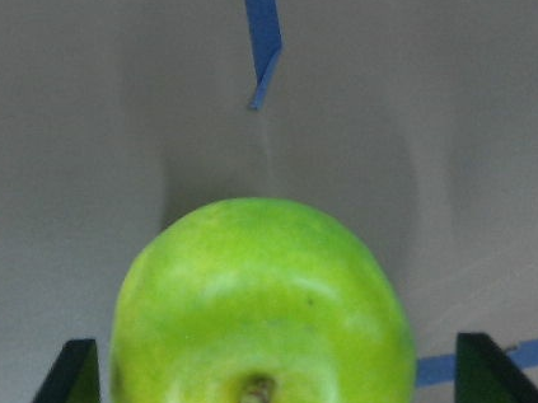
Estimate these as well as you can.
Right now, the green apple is three centimetres from the gripper tips.
